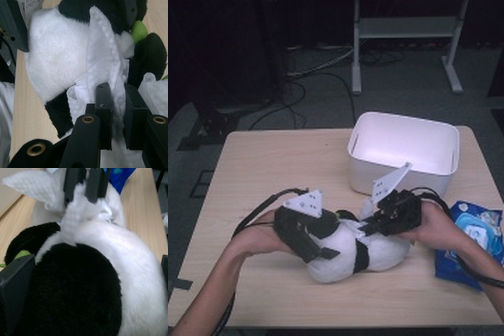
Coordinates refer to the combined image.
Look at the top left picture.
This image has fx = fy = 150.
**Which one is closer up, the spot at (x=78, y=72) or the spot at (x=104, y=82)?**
The spot at (x=104, y=82) is nearer.

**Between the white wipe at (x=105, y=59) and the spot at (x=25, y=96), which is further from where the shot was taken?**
Farther: the spot at (x=25, y=96)

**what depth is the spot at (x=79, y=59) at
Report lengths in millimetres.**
The camera is 130 millimeters from the spot at (x=79, y=59).

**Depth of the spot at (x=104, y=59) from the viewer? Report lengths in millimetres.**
92 millimeters, roughly.

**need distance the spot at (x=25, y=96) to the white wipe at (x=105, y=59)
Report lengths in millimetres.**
~205 millimeters

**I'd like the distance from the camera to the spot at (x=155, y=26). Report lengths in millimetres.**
It's about 280 millimeters away.

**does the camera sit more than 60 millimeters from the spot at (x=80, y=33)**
Yes.

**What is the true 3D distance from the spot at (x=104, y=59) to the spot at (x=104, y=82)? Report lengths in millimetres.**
Just about 14 millimeters.

